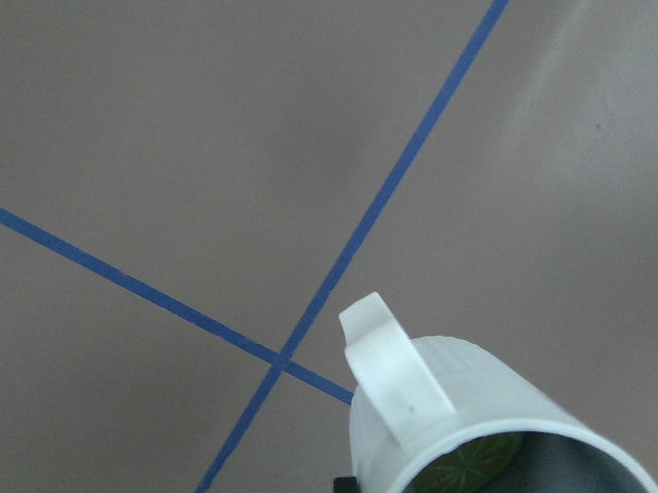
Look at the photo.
**How far does the camera sit from point <118, 455>? Tell me briefly.**
36.2 cm, roughly.

**the depth at point <453, 247>? Tell me briefly.**
Maybe 37.4 cm.

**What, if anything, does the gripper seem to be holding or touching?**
Possibly the white cup-like object; contact isn't clear.

**Give me the depth of the point at pixel <467, 466>. Tell me briefly.**
About 14.8 cm from the camera.

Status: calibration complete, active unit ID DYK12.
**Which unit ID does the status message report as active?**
The active unit ID is DYK12.

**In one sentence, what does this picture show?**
The picture shows a white cup-like object close to the camera above a greyish-brown surface with crossing blue lines.

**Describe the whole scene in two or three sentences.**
A plain greyish-brown surface is marked with two straight blue lines that cross each other. A white cup-like object with a blocky handle-like projection fills the lower right, and something greenish is visible inside its dark opening.

